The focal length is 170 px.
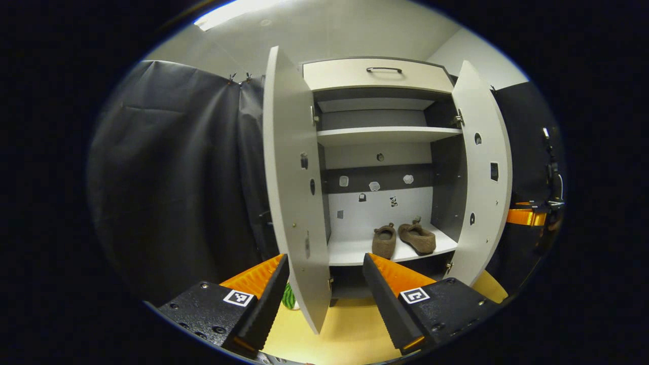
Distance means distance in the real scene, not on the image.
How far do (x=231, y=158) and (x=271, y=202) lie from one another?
25.85 inches

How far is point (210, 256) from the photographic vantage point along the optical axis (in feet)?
1.567

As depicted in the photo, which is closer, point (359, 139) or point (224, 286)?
point (224, 286)

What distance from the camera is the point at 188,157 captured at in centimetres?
44.8

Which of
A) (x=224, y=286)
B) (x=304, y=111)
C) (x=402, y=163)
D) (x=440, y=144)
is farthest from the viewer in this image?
(x=402, y=163)

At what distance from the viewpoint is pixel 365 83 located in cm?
36.5

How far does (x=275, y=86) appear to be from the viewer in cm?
17.8

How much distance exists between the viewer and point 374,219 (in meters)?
0.697

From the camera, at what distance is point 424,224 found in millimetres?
648

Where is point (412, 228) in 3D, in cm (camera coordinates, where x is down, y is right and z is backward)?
(17.0, 30.4, -48.6)

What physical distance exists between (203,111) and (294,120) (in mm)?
586

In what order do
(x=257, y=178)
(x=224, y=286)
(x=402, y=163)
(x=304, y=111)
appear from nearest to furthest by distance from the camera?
(x=224, y=286), (x=304, y=111), (x=402, y=163), (x=257, y=178)

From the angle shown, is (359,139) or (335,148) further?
(335,148)

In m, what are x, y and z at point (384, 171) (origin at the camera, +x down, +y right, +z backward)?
(-0.068, 0.254, -0.659)

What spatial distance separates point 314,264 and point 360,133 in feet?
1.307

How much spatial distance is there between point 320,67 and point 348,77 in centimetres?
10.0

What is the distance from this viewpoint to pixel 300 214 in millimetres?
257

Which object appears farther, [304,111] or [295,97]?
[304,111]

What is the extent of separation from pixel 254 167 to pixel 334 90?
556 mm

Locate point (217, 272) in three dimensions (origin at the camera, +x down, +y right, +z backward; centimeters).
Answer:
(42.2, -45.5, -47.8)

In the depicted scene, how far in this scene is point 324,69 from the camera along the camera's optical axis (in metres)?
0.373

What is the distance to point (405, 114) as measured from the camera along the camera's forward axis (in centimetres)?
59.2

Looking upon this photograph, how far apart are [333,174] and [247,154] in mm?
447
